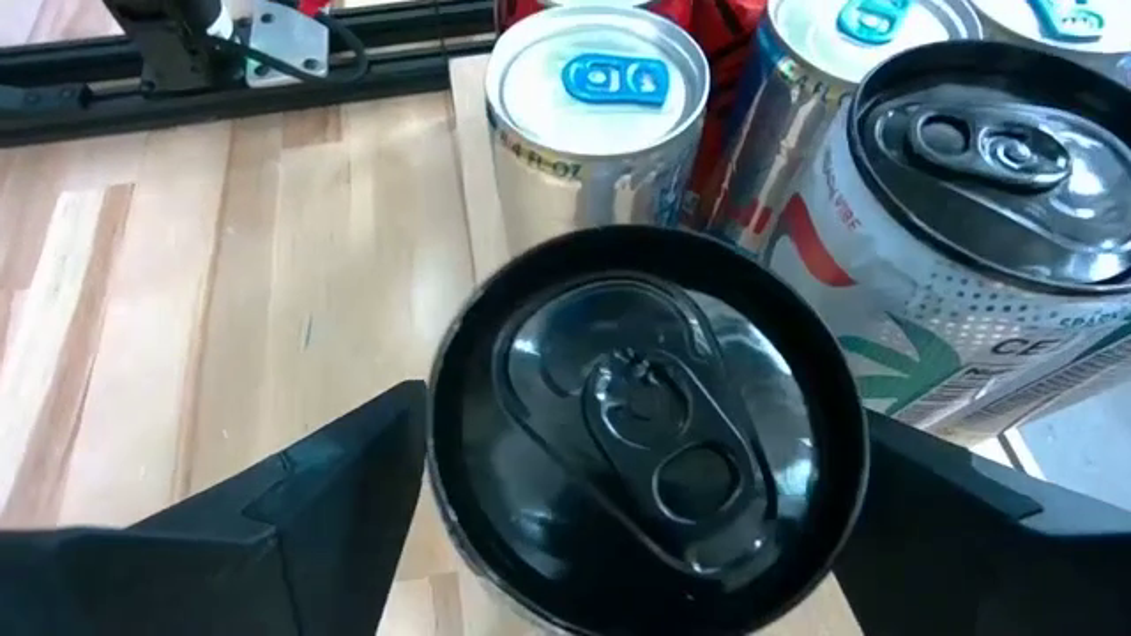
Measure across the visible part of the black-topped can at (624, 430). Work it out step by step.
Real size: about 6.2 cm
Edges: (430, 430), (865, 430)
Size in the image = 865 - 430 = 435 px
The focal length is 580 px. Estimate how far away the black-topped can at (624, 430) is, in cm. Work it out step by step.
Distance = focal length * real size / size in the image = 580 * 6.2 / 435 = 8.3 cm
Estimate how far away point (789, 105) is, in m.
0.144
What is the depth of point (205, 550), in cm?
4.9
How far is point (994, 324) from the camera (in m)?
0.088
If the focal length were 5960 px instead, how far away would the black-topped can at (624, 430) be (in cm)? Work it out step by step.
Distance = focal length * real size / size in the image = 5960 * 6.2 / 435 = 84.9 cm
